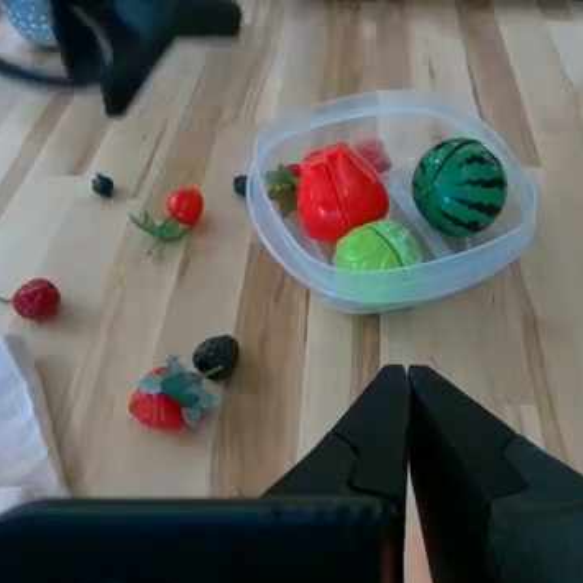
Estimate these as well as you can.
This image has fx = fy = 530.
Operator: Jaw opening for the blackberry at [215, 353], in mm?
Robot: 25 mm wide.
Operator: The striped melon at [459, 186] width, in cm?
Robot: 6.0 cm, roughly.
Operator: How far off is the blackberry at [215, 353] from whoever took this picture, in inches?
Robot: Somewhere near 11.6 in.
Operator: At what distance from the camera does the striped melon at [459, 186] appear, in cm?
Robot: It's about 32.0 cm away.
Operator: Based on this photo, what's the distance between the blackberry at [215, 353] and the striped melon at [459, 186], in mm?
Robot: 172 mm
